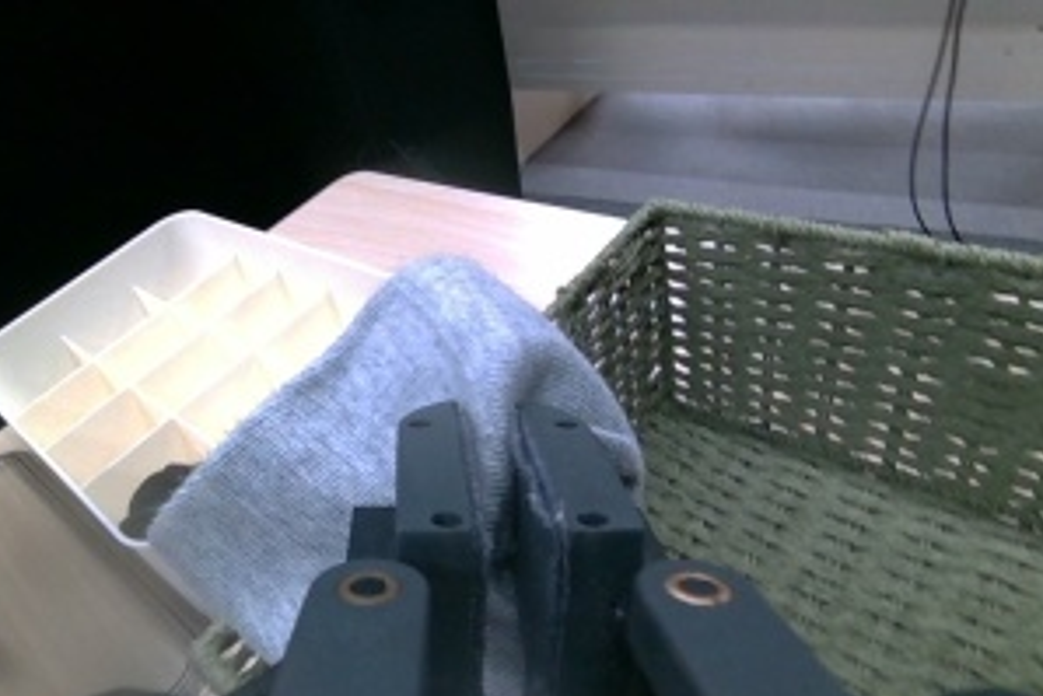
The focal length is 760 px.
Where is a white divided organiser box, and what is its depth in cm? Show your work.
Pixel: (127, 372)
Edge pixels: (49, 464), (252, 232)
Size in the image = √((252 − 49)² + (464 − 232)²) = 308 px
Real size ≈ 20.1 cm
Depth = focal length × real size ÷ size in the image = 760 × 20.1 ÷ 308 = 49.6 cm
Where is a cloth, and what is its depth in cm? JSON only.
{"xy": [449, 341], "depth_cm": 12.0}
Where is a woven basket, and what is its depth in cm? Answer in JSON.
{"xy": [887, 386], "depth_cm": 30.6}
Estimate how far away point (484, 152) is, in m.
1.450
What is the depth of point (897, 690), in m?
0.267
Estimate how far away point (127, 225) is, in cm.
140.5
